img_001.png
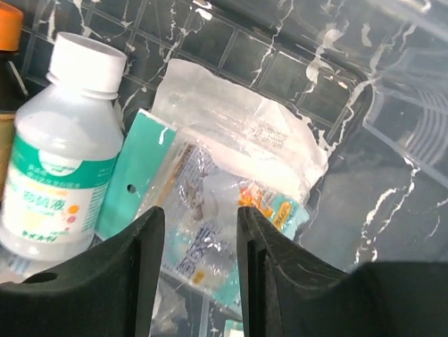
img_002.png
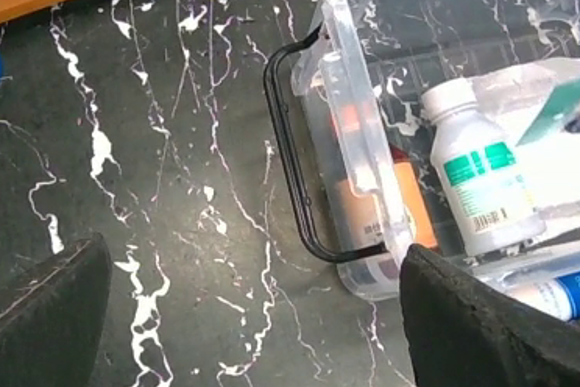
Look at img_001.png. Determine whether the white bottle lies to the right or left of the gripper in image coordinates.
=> left
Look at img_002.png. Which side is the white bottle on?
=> right
